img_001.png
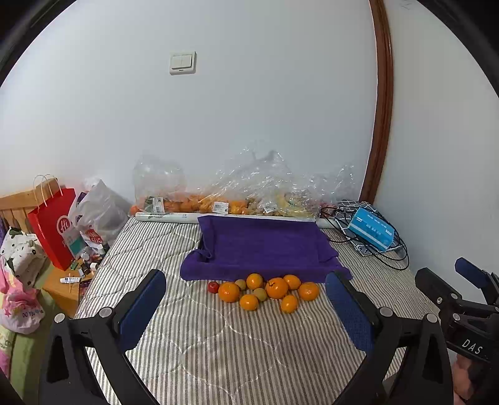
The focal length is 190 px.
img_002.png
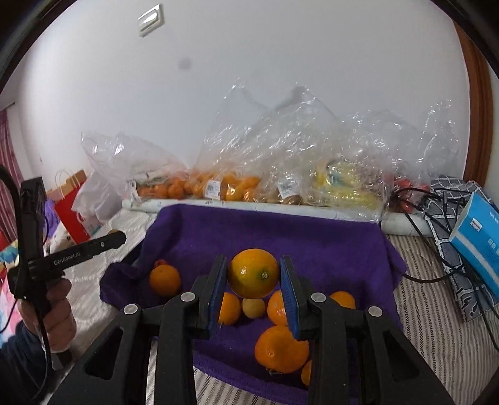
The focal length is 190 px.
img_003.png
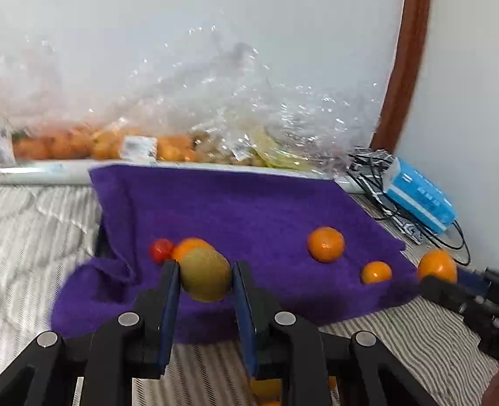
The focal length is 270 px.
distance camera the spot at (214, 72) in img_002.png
around 0.333 m

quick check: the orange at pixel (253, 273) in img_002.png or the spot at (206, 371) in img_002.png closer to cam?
the orange at pixel (253, 273) in img_002.png

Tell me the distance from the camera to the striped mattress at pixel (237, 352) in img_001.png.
around 0.255 m

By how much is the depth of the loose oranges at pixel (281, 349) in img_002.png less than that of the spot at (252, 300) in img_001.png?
0.215 m

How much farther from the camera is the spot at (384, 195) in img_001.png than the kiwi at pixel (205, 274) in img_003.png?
0.554 m

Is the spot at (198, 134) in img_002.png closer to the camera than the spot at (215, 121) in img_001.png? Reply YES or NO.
YES

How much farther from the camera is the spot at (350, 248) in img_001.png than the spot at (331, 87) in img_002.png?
0.232 m

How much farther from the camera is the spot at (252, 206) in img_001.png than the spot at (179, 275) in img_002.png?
0.402 m

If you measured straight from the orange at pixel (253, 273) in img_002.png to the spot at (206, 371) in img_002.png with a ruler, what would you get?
around 0.121 m

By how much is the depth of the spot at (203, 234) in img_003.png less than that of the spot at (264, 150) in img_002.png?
0.071 m

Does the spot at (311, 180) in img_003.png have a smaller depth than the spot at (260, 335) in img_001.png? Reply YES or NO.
NO

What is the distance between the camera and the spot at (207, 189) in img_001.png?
around 0.657 m

